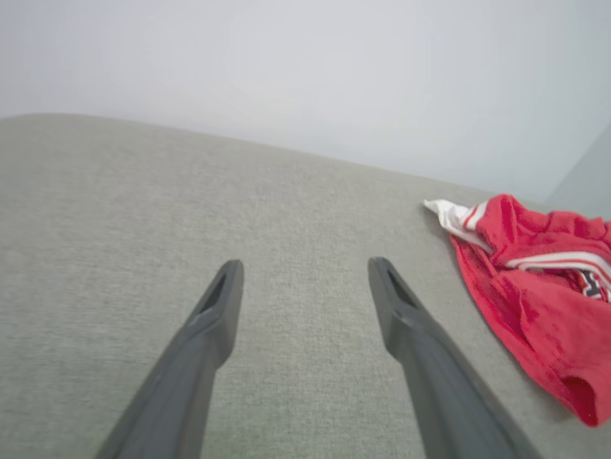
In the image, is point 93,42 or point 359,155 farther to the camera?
point 359,155

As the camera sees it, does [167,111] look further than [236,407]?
Yes

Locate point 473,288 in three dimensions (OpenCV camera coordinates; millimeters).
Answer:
(149, 52, 277)

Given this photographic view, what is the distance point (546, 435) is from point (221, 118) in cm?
55.2

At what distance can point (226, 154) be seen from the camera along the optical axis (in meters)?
0.376

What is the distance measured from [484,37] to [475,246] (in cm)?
38.2

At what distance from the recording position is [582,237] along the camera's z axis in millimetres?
287

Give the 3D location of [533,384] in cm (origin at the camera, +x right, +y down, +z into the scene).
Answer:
(16.8, 11.4, 22.6)

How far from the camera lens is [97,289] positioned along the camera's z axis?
205 millimetres

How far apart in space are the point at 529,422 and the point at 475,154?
21.10 inches

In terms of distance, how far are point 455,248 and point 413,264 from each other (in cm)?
6.6

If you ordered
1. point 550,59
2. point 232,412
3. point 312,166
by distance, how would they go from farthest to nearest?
point 550,59 → point 312,166 → point 232,412

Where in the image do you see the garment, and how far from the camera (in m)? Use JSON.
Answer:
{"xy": [571, 299], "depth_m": 0.244}

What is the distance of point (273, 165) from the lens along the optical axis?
37.8 cm

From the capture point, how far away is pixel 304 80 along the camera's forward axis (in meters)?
0.497

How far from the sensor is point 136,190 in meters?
0.286

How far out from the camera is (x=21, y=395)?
156 mm

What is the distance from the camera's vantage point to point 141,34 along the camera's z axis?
43.4 cm
